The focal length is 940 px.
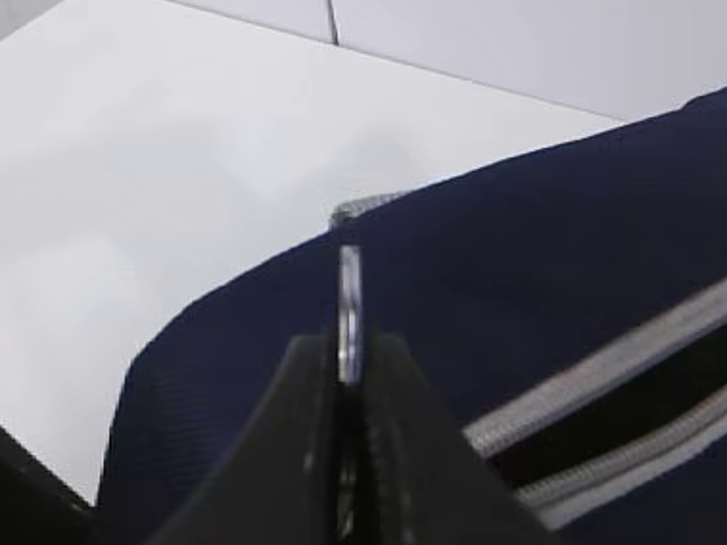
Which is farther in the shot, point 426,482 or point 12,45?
point 12,45

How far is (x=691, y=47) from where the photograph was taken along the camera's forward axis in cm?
53.5

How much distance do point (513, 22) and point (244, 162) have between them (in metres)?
0.194

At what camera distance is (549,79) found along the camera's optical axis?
0.611m

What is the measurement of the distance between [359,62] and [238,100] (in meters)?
0.091

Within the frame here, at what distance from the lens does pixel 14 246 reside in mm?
567

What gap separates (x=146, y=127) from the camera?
0.638m

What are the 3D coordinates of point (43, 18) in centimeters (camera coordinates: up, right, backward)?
(20.9, -26.3, -75.9)

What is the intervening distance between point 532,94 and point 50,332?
1.110 feet

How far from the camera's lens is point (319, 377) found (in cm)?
10.4

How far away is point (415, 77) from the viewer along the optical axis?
64.3cm

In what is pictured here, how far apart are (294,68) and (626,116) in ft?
0.768

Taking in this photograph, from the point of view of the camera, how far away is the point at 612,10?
1.793 ft

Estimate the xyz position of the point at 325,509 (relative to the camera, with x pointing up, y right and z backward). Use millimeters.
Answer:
(-22, -4, -88)

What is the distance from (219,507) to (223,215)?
1.607 feet

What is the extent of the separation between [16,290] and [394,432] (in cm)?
49.0

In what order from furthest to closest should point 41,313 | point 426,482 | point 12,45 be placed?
point 12,45, point 41,313, point 426,482

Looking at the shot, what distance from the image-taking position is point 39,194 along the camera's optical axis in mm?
600

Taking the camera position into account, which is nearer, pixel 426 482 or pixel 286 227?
pixel 426 482

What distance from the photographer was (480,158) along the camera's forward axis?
0.572 m

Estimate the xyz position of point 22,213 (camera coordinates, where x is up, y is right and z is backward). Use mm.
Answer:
(37, -214, -588)

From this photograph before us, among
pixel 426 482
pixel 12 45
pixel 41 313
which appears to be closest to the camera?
pixel 426 482

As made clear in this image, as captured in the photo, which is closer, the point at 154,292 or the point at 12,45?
the point at 154,292
